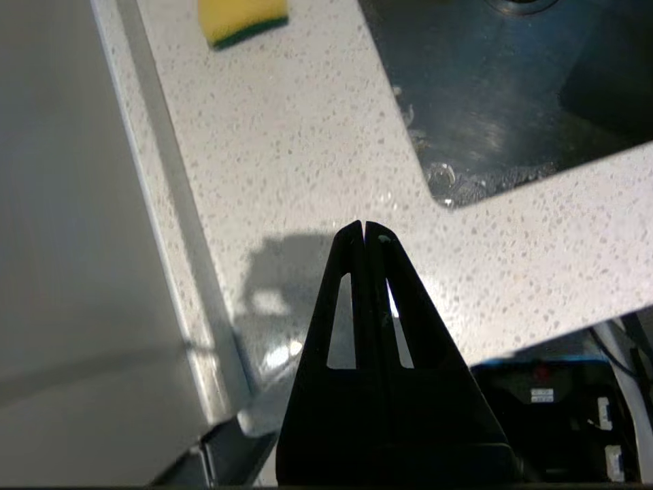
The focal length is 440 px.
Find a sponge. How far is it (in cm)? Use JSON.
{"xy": [236, 21], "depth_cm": 29.8}
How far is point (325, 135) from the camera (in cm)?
30.1
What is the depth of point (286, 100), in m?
0.306
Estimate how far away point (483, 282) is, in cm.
28.4
